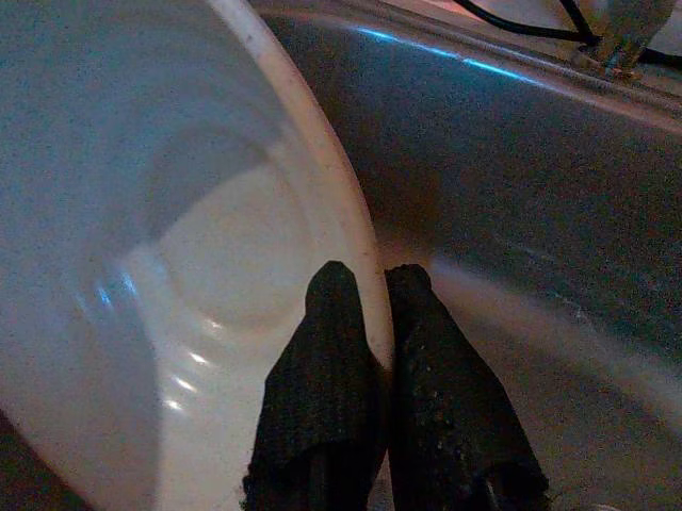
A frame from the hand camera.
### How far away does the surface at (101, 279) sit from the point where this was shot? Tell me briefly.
The camera is 6.1 inches from the surface at (101, 279).

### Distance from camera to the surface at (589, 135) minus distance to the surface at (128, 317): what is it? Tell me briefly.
The surface at (589, 135) sits 3.8 inches further back.

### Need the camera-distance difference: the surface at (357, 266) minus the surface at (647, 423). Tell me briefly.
Looks like -9.1 inches.

